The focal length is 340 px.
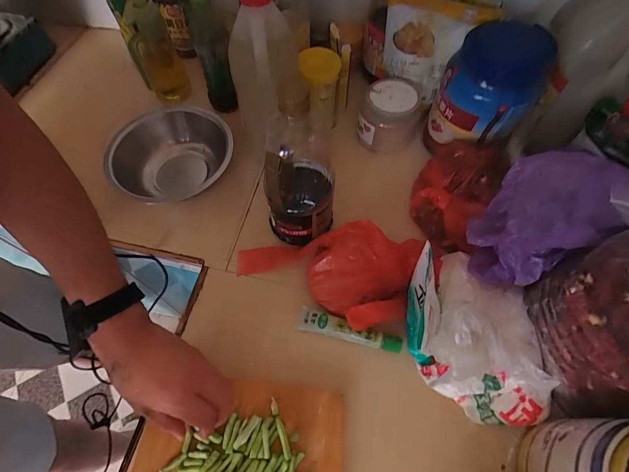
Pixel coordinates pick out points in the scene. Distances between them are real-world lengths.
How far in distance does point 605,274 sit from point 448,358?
16.6 centimetres

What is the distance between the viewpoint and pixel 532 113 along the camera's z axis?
1.824ft

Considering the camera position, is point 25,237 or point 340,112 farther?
point 340,112

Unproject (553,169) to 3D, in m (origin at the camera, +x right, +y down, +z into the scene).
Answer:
(0.253, -0.072, 0.372)

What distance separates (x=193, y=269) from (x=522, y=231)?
507mm

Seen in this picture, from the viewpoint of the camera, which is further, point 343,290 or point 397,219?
point 397,219

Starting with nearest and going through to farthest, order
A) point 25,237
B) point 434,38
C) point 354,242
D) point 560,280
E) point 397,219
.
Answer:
point 25,237 < point 560,280 < point 354,242 < point 434,38 < point 397,219

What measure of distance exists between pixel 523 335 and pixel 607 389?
0.085 meters

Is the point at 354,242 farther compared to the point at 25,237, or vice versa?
the point at 354,242

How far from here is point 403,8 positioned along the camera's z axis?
0.532 metres

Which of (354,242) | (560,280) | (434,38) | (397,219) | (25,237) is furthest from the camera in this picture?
(397,219)

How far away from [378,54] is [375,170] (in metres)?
0.219

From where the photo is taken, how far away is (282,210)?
0.461 metres

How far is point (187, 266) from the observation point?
60.3 centimetres

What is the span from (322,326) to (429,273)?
175 mm

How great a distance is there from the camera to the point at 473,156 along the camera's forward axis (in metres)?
0.508

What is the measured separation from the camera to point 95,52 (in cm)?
85.3

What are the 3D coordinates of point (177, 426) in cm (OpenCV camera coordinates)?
(-15.5, 21.4, 37.3)

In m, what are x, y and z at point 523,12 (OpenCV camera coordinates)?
(0.379, -0.407, 0.626)

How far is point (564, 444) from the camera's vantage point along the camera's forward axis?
13.92 inches

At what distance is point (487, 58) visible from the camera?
0.484 meters

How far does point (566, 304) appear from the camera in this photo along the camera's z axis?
0.364m

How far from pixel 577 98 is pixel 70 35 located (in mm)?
1163
